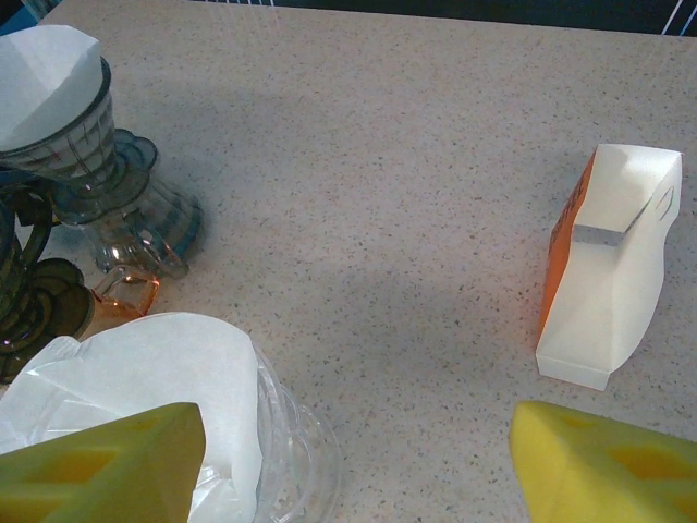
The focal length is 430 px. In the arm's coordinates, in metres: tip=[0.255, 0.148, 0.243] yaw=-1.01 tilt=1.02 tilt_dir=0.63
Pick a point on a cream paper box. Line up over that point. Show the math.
Cream paper box: pixel (603, 283)
Going straight down, the gripper lands at: (390, 494)
Gap right in the image: about 0.181 m
Gap up in the image: about 0.151 m
Image right, in the arm's axes = (cos(yaw), sin(yaw)) = (cos(-1.01), sin(-1.01)) = (0.532, -0.847)
Image up, in the arm's axes = (-sin(yaw), cos(yaw)) = (0.847, 0.532)
Move = gap right * image right + gap up * image up = 0.181 * (0.532, -0.847) + 0.151 * (0.847, 0.532) = (0.224, -0.073) m
New position = tip + move = (0.255, 0.148) + (0.224, -0.073) = (0.479, 0.075) m
Distance to move = sqrt(0.224^2 + (-0.073)^2) = 0.236 m
Lined up already (within 0.02 m)? 0.236 >= 0.02, so no
